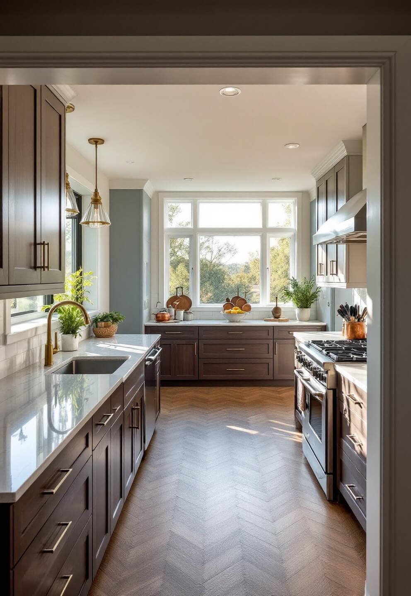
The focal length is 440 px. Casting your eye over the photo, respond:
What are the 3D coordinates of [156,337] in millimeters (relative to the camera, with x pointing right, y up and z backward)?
(-468, -381, -4203)

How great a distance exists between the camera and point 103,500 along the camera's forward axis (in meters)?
2.16

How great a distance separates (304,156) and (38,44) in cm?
364

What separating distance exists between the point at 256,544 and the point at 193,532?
1.21 feet

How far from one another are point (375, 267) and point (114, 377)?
161cm

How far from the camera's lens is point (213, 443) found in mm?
3926

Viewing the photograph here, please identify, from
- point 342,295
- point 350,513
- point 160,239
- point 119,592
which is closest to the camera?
point 119,592

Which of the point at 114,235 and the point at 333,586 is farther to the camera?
the point at 114,235

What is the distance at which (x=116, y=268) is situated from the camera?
18.5ft

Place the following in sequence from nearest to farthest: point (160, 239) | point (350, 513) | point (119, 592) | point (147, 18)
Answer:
point (147, 18) → point (119, 592) → point (350, 513) → point (160, 239)

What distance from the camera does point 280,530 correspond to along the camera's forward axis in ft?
8.45

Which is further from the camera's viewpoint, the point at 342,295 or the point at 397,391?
the point at 342,295

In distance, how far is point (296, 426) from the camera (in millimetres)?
4379

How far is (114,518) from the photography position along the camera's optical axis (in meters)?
2.38

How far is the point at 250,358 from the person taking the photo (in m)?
5.91

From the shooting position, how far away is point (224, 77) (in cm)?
146

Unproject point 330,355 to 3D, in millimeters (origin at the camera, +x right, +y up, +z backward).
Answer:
(882, -406, -3125)

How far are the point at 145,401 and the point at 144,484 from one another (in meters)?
0.60

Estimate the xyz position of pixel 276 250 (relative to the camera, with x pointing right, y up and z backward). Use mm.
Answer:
(1064, 714, -6645)

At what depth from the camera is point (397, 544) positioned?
54.0 inches

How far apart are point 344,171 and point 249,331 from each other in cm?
255

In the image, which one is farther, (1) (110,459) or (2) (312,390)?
(2) (312,390)

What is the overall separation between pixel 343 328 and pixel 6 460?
3456mm
